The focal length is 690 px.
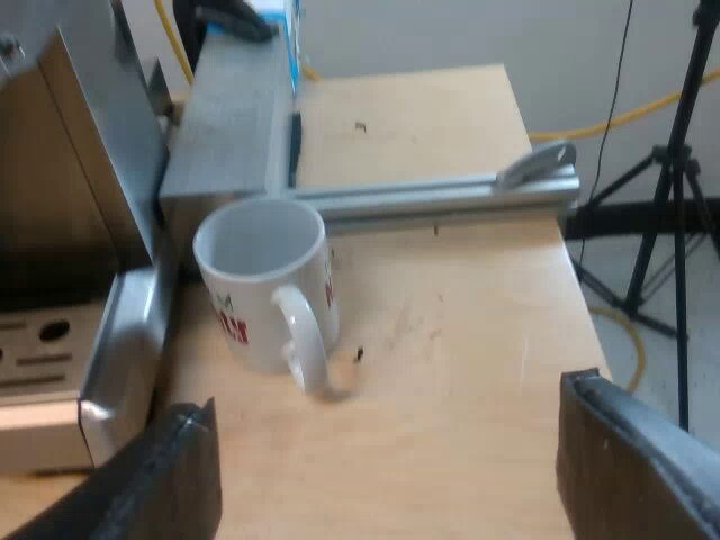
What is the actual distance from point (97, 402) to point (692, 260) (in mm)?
1500

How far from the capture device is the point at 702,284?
5.044 feet

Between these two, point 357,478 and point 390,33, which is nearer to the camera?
point 357,478

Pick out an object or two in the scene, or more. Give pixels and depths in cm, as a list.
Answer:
- white mug (264, 281): 39.9 cm
- tripod (675, 169): 120.6 cm

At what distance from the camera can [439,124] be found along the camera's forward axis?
69.3cm

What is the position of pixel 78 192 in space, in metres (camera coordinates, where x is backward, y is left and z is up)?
(-0.438, 0.184, 0.057)

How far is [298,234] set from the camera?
46.0 centimetres

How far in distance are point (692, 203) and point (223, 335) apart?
1.325 m

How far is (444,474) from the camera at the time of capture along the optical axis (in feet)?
1.323

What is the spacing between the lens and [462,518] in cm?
38.3

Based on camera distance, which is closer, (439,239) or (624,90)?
(439,239)

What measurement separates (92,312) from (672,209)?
128.2 centimetres

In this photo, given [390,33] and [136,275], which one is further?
[390,33]

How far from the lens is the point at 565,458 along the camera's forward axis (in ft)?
0.360

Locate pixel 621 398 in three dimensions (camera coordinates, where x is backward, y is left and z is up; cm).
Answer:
(-9.8, -3.6, -1.6)

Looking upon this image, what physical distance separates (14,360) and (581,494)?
40.0cm

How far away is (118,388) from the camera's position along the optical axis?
0.404 meters

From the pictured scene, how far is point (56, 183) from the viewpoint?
43.3 centimetres
